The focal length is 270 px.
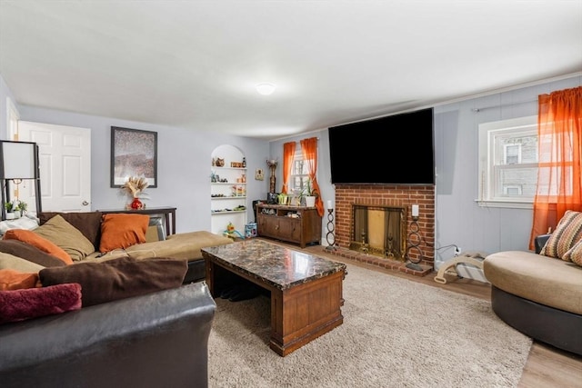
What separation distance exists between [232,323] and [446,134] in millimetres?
3430

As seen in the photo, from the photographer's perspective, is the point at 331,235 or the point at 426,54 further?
the point at 331,235

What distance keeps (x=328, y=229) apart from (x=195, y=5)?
164 inches

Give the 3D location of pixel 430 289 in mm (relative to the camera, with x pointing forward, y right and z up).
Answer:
(3010, 1533, -1049)

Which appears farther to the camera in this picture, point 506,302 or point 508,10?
point 506,302

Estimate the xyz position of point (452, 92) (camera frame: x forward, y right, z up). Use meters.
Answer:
(3.23, 1.90, 1.20)

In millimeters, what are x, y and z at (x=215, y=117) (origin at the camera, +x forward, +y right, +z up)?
(4430, -1227, 1235)

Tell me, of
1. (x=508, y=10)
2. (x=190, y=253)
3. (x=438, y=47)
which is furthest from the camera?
(x=190, y=253)

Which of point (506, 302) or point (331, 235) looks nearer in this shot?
point (506, 302)

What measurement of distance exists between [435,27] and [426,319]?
2.26 metres

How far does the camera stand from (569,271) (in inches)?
79.4

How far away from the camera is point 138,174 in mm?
4777

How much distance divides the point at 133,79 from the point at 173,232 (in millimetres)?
2799

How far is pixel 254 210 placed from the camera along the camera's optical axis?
634cm

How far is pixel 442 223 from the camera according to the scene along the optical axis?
3699 mm

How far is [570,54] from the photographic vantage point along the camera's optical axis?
231 cm

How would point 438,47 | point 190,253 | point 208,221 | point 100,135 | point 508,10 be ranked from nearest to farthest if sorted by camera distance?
point 508,10, point 438,47, point 190,253, point 100,135, point 208,221

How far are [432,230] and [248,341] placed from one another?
2938 mm

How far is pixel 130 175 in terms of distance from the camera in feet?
15.4

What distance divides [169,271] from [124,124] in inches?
173

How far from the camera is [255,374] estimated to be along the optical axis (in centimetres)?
164

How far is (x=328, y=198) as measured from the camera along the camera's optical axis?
5270 mm

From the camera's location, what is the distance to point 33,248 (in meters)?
1.75
